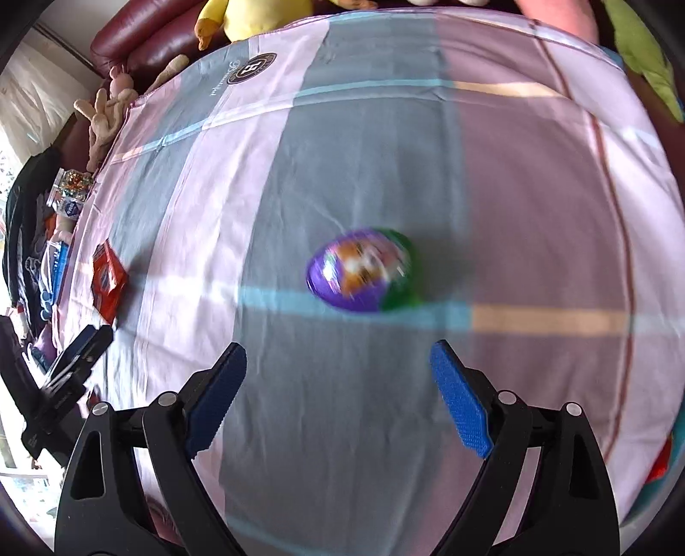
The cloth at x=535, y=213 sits 13.9cm from the camera.
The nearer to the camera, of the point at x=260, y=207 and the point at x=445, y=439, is the point at x=445, y=439.
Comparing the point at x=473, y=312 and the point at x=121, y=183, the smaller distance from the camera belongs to the point at x=473, y=312.
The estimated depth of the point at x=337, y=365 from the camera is 15.4cm.
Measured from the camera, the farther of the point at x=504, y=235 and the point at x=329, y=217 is the point at x=329, y=217.
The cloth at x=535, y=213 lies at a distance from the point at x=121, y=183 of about 53.0cm.
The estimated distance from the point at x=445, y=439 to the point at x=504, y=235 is 13.1cm.
